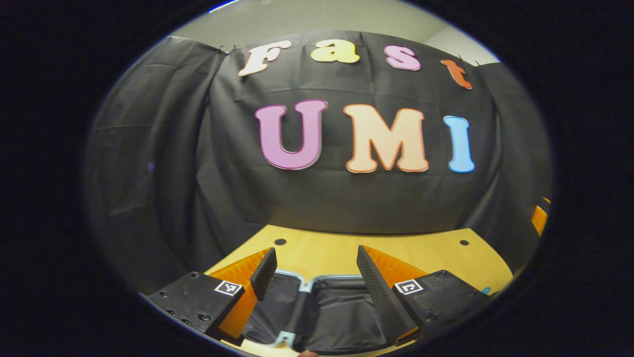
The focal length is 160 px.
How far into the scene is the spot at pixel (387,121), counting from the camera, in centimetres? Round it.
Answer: 49 cm
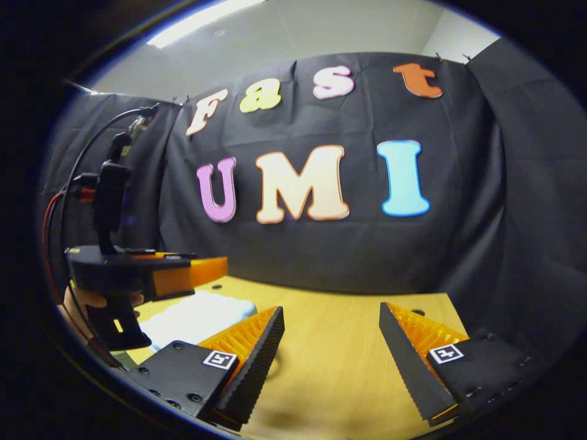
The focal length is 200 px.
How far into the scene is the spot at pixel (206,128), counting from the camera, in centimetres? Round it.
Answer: 89 cm
